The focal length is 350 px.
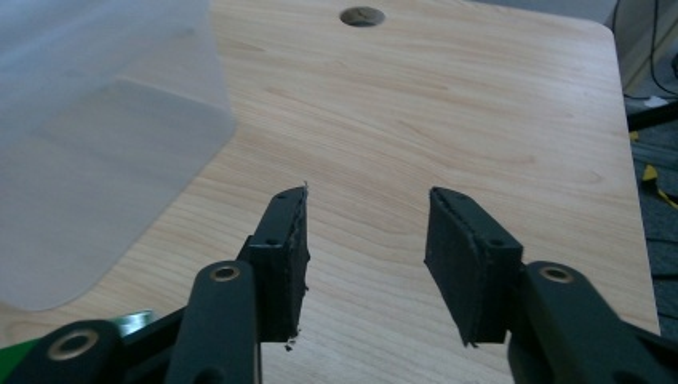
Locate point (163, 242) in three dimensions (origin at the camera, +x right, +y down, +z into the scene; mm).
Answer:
(-100, 29, 200)

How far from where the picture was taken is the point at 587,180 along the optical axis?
0.747 feet

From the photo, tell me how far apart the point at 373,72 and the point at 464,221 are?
9.88 inches

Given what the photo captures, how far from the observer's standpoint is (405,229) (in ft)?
0.672

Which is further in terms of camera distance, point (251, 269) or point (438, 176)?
point (438, 176)

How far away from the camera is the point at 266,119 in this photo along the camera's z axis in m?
0.268

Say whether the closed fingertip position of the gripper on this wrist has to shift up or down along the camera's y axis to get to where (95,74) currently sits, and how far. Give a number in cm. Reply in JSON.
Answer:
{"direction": "up", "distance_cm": 5.9}

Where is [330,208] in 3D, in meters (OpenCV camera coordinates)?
(-0.005, 0.010, 0.215)

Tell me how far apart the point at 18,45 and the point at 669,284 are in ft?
3.464

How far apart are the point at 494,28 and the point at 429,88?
0.456 ft

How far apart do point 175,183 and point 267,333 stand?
0.169 metres

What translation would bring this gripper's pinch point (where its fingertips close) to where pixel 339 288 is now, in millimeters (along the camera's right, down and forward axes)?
(-8, 42, 70)

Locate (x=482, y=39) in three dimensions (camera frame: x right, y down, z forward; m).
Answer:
(0.144, -0.153, 0.344)

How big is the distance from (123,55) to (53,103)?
0.125ft

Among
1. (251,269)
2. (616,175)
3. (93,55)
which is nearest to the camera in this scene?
(251,269)

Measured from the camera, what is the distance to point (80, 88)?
142 millimetres

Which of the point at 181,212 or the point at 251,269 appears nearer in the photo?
the point at 251,269

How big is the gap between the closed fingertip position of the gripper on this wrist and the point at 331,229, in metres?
0.095

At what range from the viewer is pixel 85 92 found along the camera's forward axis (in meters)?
0.146

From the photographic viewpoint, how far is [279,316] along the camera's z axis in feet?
0.251

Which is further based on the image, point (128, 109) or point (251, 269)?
point (128, 109)

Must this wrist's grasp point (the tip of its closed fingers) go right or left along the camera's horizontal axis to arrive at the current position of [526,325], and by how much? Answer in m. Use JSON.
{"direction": "right", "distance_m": 0.028}

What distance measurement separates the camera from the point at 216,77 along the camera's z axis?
22.0 cm

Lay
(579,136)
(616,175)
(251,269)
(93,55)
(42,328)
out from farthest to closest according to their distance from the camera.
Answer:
(579,136) → (616,175) → (42,328) → (93,55) → (251,269)

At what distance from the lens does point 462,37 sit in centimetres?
34.7

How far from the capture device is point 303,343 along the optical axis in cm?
16.5

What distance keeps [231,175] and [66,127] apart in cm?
9.9
